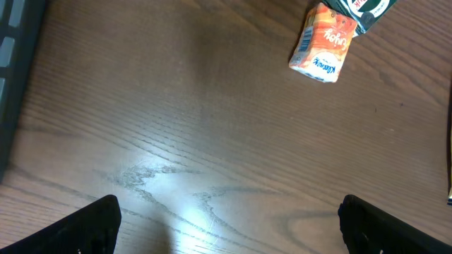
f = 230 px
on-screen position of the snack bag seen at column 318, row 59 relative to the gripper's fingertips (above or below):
Above.
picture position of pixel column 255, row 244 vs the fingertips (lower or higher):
Lower.
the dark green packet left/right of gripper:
Right.
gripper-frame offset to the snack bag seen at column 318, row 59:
Right 9.9cm, up 2.9cm and forward 18.5cm.
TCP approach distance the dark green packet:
21.3cm.
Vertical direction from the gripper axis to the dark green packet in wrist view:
Up.
